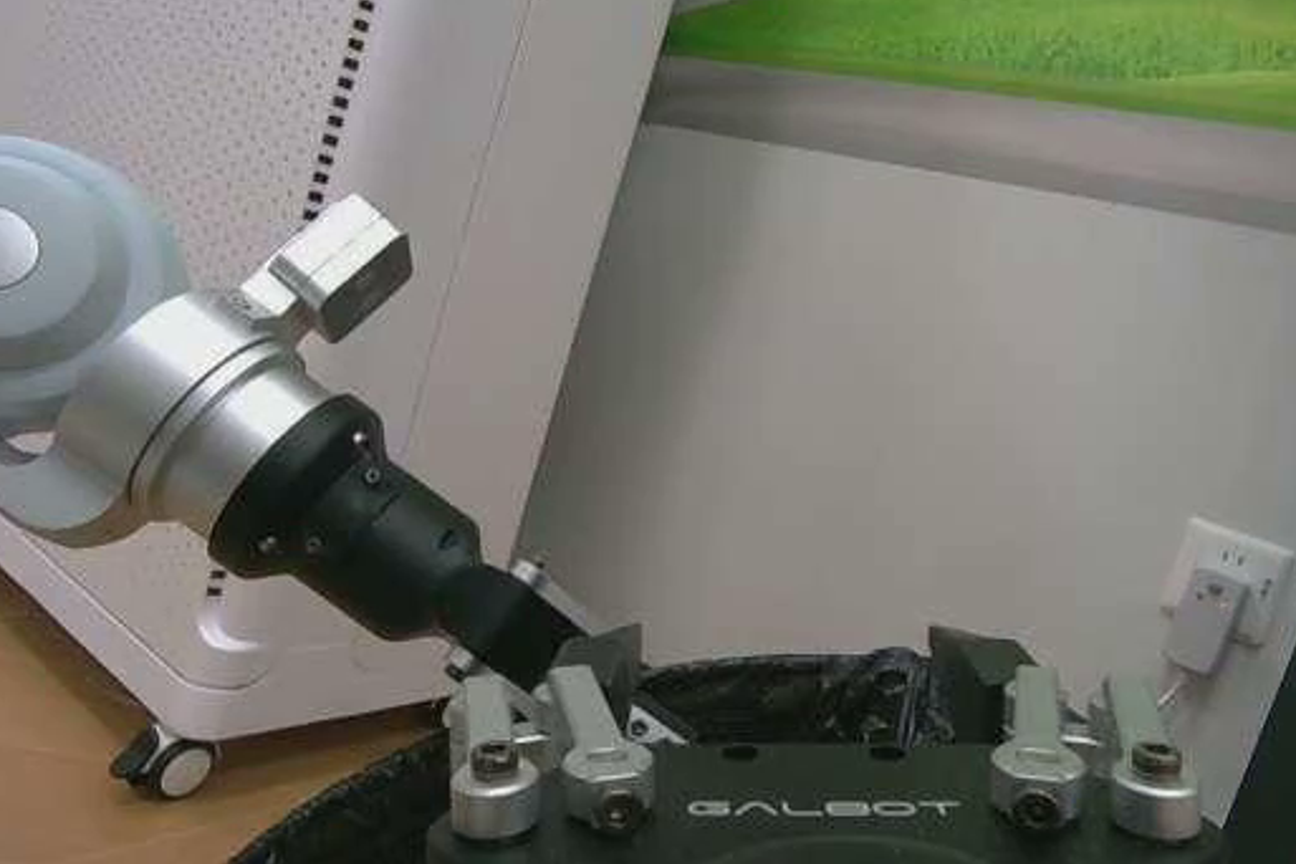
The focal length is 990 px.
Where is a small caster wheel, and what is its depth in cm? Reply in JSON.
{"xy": [165, 766], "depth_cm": 75.1}
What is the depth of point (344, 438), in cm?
30.7
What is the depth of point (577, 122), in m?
0.866
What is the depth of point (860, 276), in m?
1.072
